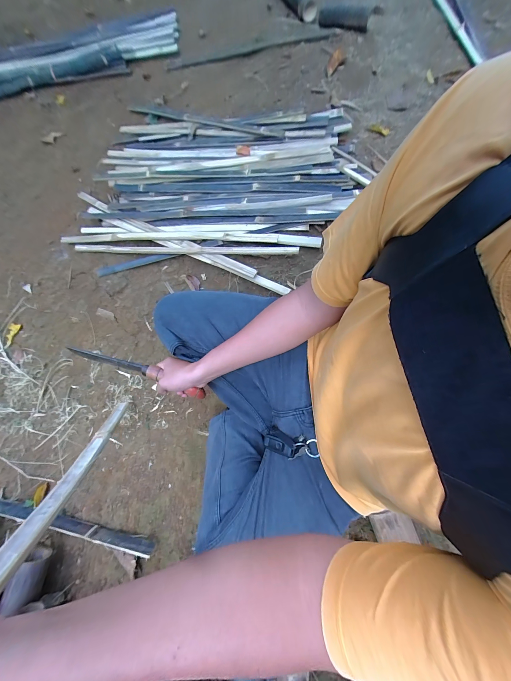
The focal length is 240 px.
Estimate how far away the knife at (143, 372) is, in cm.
54.9
